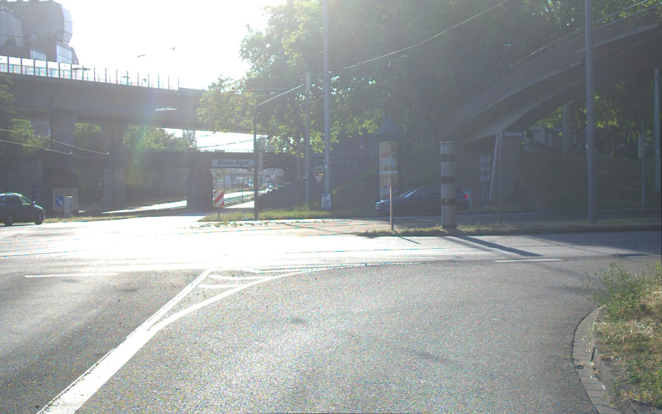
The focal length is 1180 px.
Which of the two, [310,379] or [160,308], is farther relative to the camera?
[160,308]

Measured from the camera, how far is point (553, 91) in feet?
199

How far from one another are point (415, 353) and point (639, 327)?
7.38 feet

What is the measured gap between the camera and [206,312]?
13792 mm

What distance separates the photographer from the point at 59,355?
10.5m

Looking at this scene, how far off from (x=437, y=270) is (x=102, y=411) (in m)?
12.5

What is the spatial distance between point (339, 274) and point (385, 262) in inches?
119

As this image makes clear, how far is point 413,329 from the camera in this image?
1234 cm

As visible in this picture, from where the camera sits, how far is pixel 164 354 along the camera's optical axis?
1046 cm

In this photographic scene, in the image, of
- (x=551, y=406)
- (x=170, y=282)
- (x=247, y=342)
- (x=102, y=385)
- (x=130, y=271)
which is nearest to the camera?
(x=551, y=406)

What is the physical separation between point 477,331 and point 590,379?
3.02 meters

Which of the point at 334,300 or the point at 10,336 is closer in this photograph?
the point at 10,336

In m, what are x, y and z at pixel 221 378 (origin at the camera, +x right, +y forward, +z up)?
(-0.84, 9.19, -1.36)

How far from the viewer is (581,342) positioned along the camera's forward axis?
11663 millimetres

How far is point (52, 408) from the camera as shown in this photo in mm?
8036

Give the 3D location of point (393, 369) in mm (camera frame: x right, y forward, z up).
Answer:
(539, 9776, -1367)

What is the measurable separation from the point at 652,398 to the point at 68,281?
12282 millimetres

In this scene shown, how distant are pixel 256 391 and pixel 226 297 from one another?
6988 millimetres

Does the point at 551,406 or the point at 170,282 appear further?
the point at 170,282

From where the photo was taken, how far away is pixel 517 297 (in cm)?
1587

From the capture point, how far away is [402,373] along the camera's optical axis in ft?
31.5

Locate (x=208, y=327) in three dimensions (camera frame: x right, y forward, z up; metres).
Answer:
(-1.26, 12.38, -1.30)

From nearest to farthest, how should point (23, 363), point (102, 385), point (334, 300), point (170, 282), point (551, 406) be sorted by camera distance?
point (551, 406) < point (102, 385) < point (23, 363) < point (334, 300) < point (170, 282)
